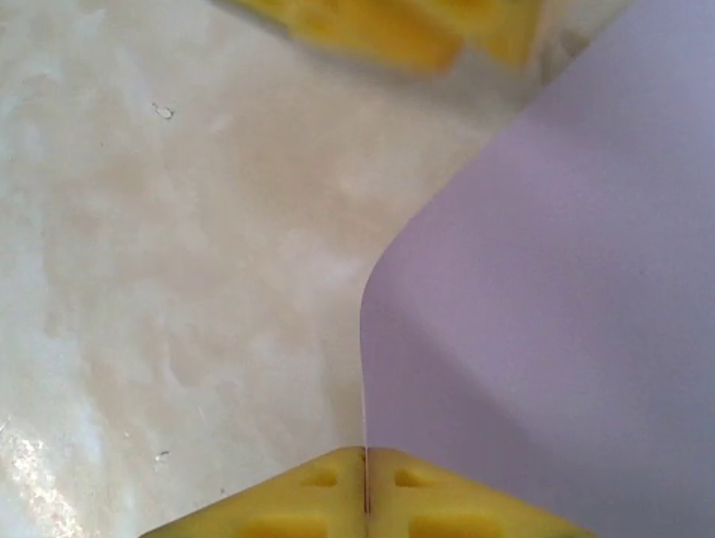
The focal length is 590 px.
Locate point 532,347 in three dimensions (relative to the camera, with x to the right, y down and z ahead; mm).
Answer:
(42, 19, 142)

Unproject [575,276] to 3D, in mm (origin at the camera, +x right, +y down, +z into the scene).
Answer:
(55, 2, 147)

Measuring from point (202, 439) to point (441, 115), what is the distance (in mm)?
105

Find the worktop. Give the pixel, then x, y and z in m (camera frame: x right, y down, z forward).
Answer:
(104, 192), at (-0.069, -0.021, 0.162)

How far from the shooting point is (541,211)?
0.15 meters

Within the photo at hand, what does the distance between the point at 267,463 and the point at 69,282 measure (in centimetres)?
7.0

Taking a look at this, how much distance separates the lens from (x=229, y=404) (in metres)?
0.14

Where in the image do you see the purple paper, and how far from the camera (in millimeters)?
(631, 312), 144 millimeters

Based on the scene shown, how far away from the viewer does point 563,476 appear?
0.434 feet

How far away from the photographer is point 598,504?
0.13m

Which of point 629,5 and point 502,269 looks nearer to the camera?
point 502,269

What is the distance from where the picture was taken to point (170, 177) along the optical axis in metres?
0.16

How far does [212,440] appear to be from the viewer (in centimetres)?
13.9

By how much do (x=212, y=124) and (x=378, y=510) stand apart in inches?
4.98

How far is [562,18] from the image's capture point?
17.4 cm

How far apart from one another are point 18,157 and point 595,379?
0.540 ft

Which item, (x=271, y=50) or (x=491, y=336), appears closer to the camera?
(x=491, y=336)

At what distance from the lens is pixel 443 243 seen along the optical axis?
0.15m
